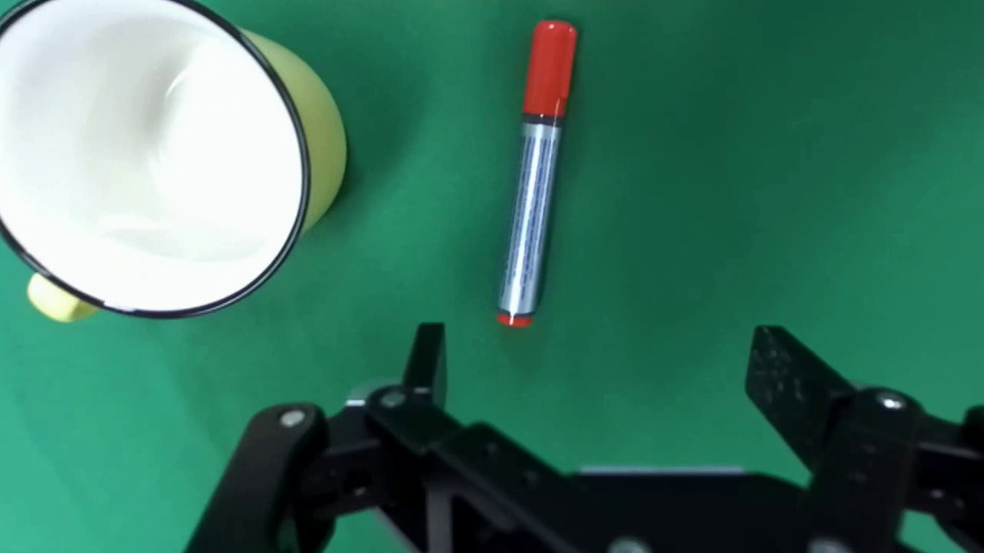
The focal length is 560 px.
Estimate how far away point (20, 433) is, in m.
0.281
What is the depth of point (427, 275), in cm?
26.5
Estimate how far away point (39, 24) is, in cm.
15.3
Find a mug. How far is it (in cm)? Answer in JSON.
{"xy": [172, 133], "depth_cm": 23.6}
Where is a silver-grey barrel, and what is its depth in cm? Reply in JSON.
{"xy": [541, 135], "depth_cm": 23.3}
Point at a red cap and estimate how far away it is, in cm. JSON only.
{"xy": [555, 33], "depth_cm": 22.3}
